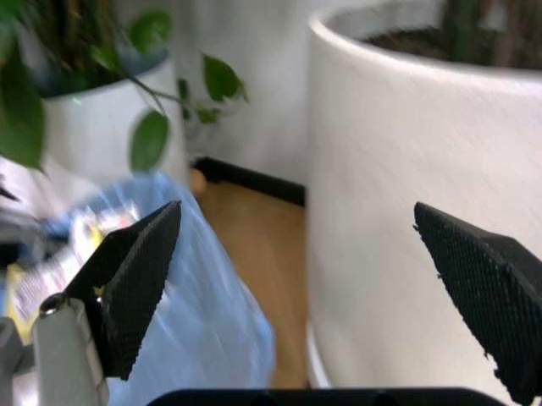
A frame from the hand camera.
I'd like the distance from the camera to the point at 69,117. Answer: Roughly 19.3 in from the viewpoint.
Of the bin at 202,331 and the point at 188,35, is the latter farther from the camera? Answer: Yes.
Is the point at 207,166 or is the point at 250,21 the farther one from the camera? Answer: Probably the point at 207,166.
Quick check: how far is the bin at 202,331 from the point at 323,238? Answer: 6.7 in or so.
